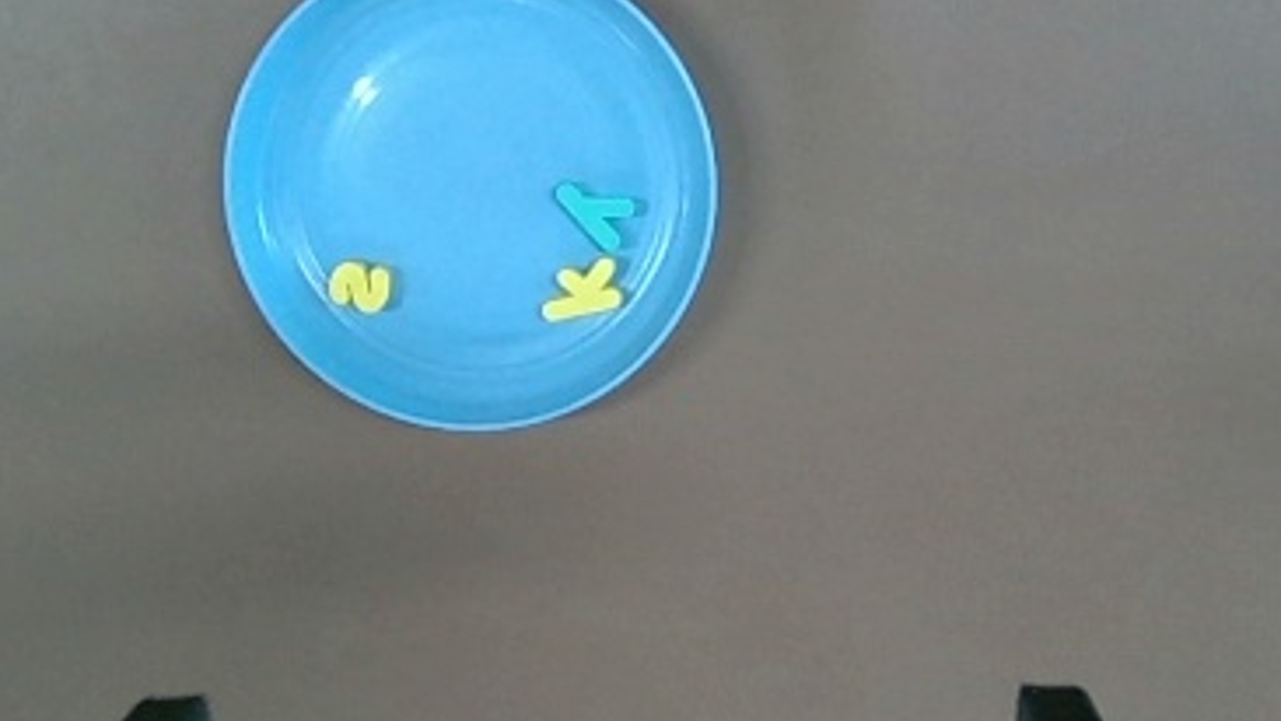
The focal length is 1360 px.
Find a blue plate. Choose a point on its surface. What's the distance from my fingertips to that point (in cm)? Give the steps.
Where the fingertips would meet: at (622, 717), depth ≈ 16.4 cm
Blue plate: at (330, 103), depth ≈ 55.9 cm
Forward = object depth - fingertip depth = 55.9 - 16.4 = 39.5 cm
Right of the fingertips ≈ -14.5 cm
Down from the fingertips ≈ -10.4 cm
Distance = sqrt(forward^2 + right^2 + down^2) = sqrt(39.5^2 + (-14.5)^2 + (-10.4)^2) = 43.3 cm
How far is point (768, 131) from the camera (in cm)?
56.9
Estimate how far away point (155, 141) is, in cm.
56.8
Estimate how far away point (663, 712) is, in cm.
59.9
